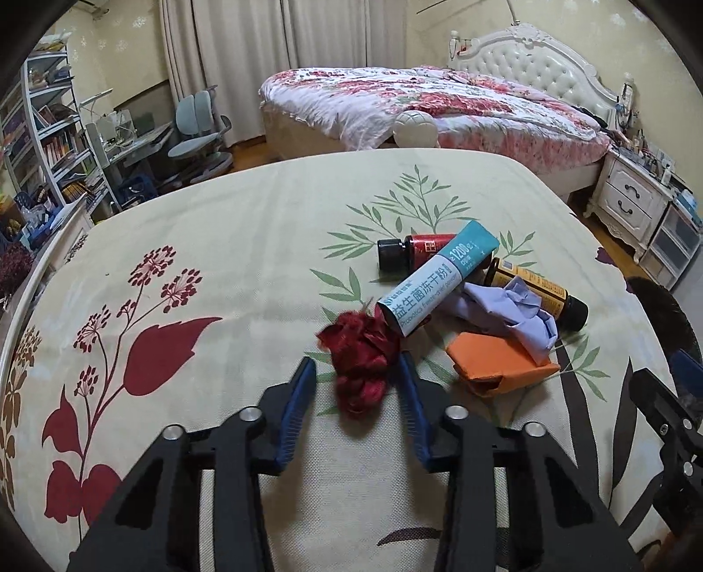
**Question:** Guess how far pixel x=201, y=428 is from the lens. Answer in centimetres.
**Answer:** 10.8 centimetres, roughly.

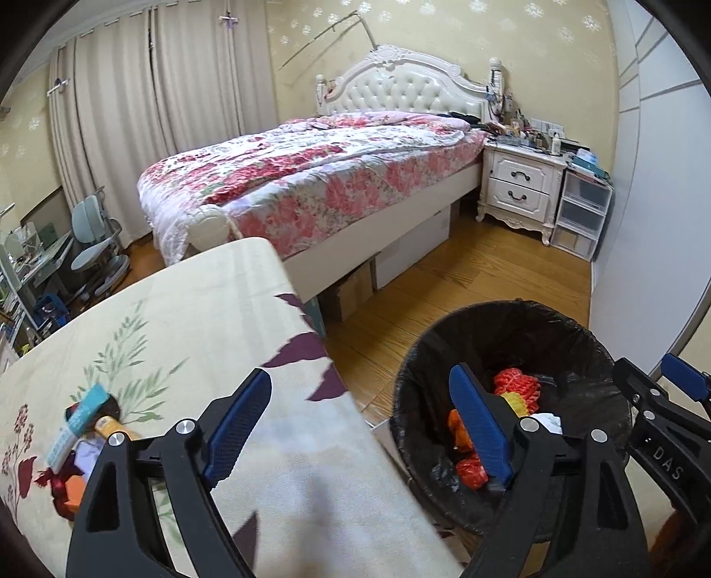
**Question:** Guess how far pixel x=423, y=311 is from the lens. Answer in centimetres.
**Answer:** 110.2 centimetres, roughly.

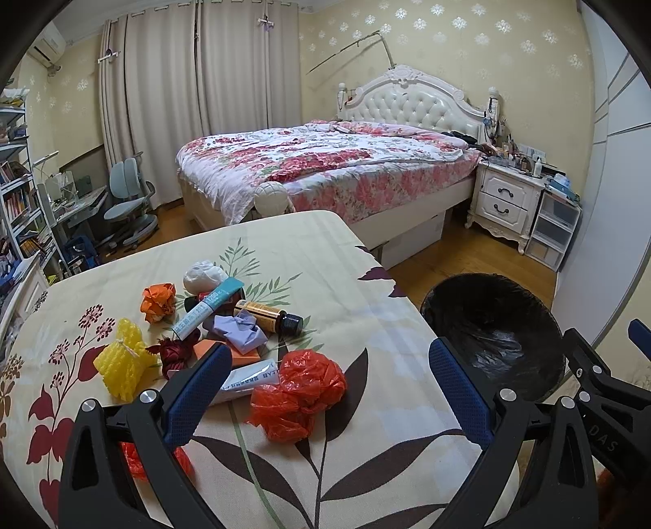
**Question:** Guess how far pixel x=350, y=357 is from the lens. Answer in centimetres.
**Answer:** 21.7 centimetres, roughly.

